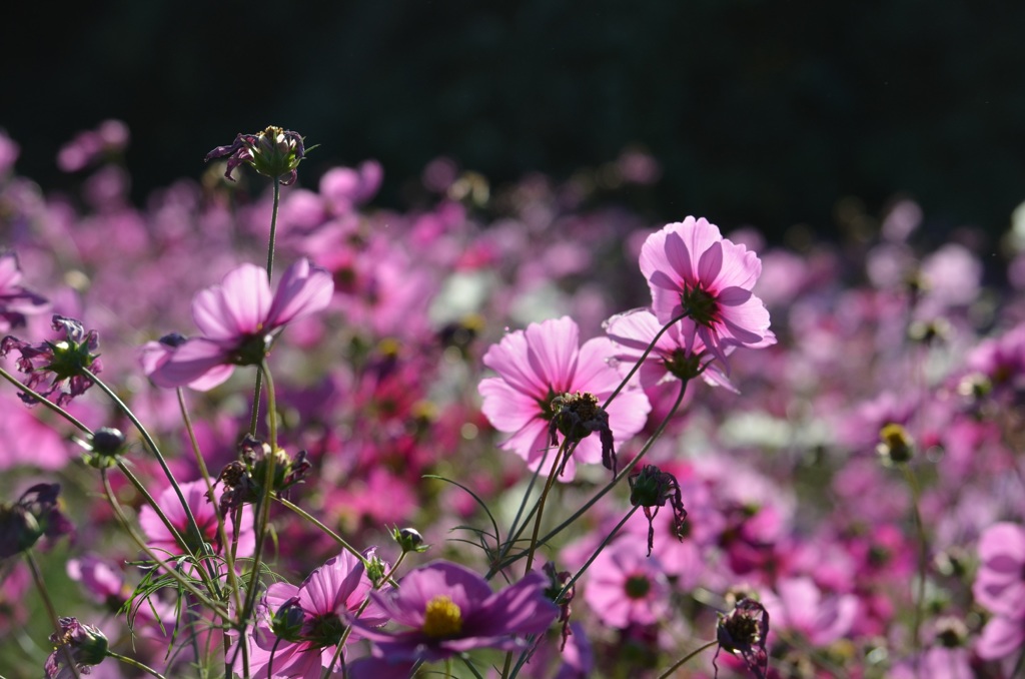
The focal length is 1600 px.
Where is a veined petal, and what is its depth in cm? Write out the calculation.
Position in the image: (233, 304)
Opposite edges: (202, 330), (265, 279)
Size in the image = sqrt((265 - 202)**2 + (330 - 279)**2) = 81 px
Real size ~ 3.0 cm
Depth = focal length * real size / size in the image = 1600 * 3.0 / 81 = 59.3 cm
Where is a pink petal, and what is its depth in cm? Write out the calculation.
Position in the image: (300, 293)
Opposite edges: (265, 328), (325, 269)
Size in the image = sqrt((325 - 265)**2 + (328 - 269)**2) = 84 px
Real size ~ 3.0 cm
Depth = focal length * real size / size in the image = 1600 * 3.0 / 84 = 57.1 cm
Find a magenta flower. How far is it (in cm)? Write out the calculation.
Position in the image: (457, 614)
Opposite edges: (352, 625), (554, 604)
Size in the image = sqrt((554 - 352)**2 + (625 - 604)**2) = 203 px
Real size ~ 7.0 cm
Depth = focal length * real size / size in the image = 1600 * 7.0 / 203 = 55.2 cm
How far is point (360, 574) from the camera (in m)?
0.607
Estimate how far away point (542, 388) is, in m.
0.693
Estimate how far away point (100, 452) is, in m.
0.611
